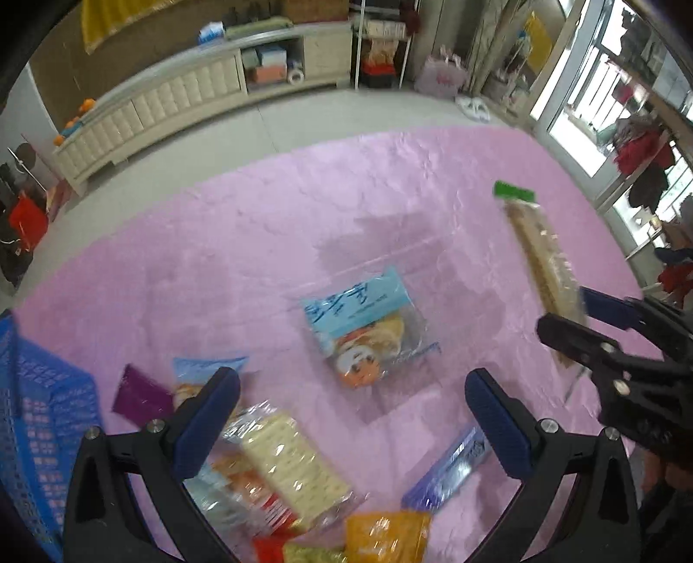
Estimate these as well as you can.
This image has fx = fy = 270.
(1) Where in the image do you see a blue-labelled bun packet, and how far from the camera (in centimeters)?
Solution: (368, 325), 17.2 centimetres
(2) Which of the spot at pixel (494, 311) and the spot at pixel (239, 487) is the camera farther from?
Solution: the spot at pixel (494, 311)
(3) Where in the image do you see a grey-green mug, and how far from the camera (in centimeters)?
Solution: grey-green mug not found
